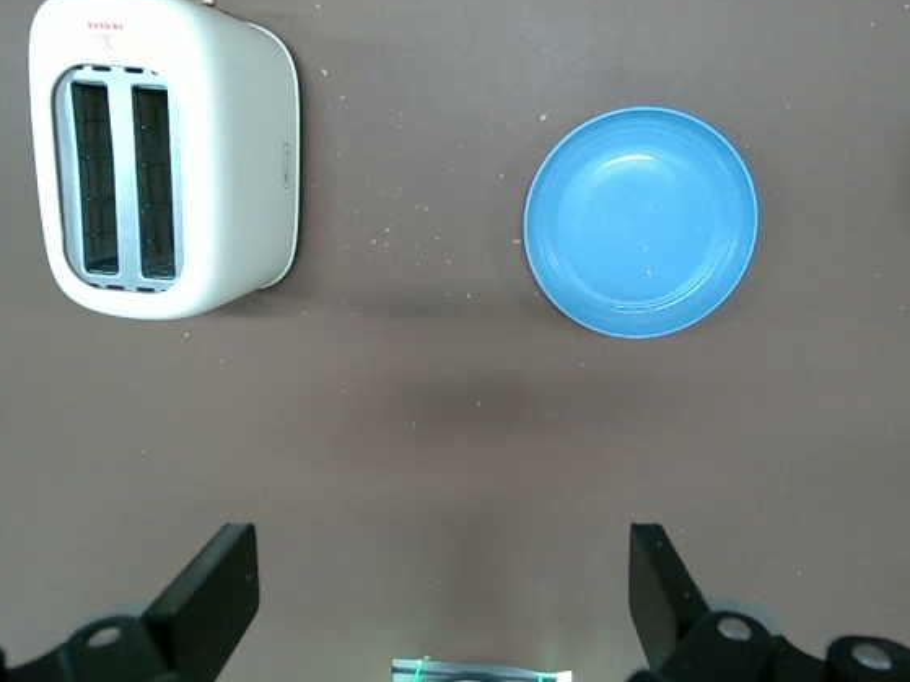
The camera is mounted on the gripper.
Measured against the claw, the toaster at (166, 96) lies left.
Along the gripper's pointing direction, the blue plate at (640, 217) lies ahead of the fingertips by 402 mm.
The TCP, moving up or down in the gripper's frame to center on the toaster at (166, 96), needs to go 178 mm up.
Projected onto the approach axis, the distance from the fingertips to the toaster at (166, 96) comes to 292 mm.
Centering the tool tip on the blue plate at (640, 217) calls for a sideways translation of 146 mm to the right.
